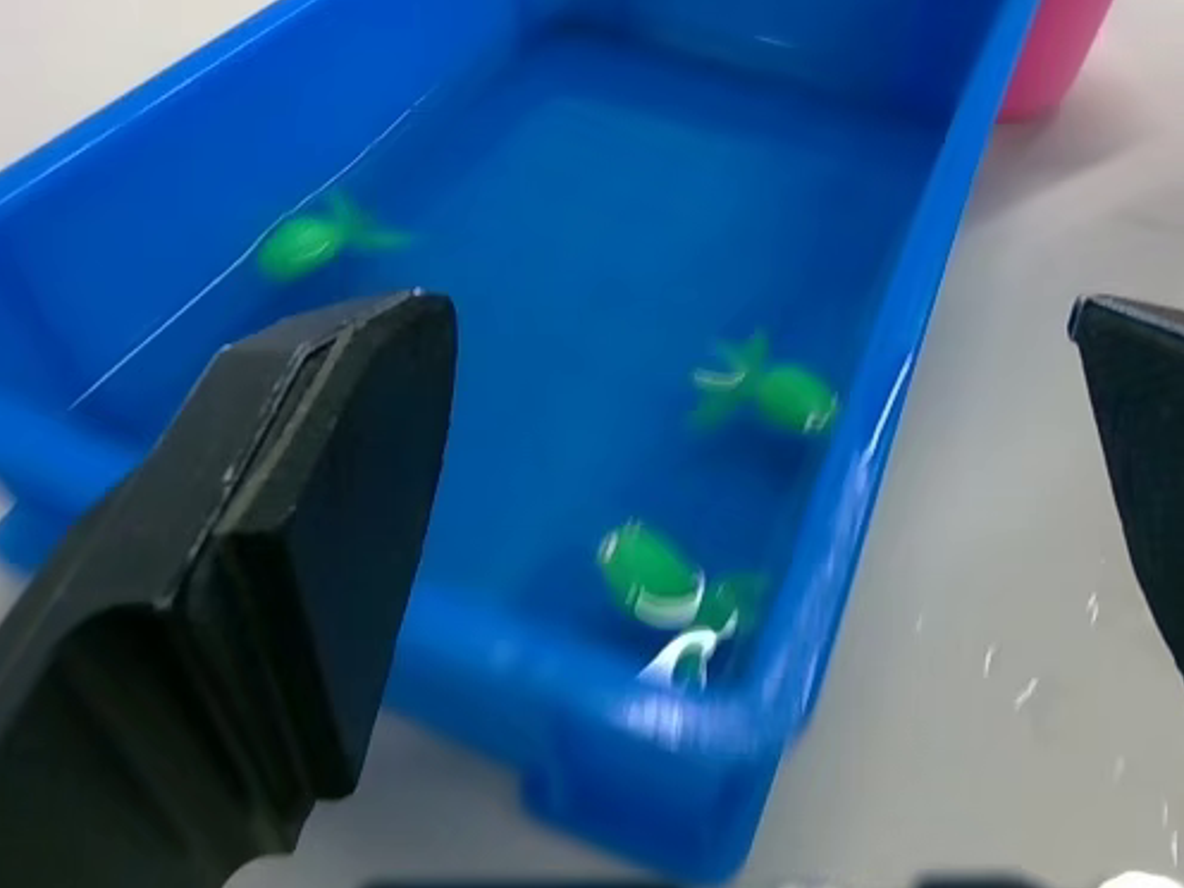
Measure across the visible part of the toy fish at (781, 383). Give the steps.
Physical span ≈ 3.5 cm
Edge pixels: (695, 374), (828, 388)
Span in the image = sqrt((828 - 695)^2 + (388 - 374)^2) = 134 px
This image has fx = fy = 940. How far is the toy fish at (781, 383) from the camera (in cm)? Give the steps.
Distance = focal length * physical span / span in the image = 940 * 3.5 / 134 = 24.6 cm
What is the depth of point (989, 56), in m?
0.263
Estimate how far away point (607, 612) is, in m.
0.198
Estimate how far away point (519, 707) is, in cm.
13.9
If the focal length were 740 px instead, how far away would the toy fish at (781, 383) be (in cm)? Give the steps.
Distance = focal length * physical span / span in the image = 740 * 3.5 / 134 = 19.3 cm
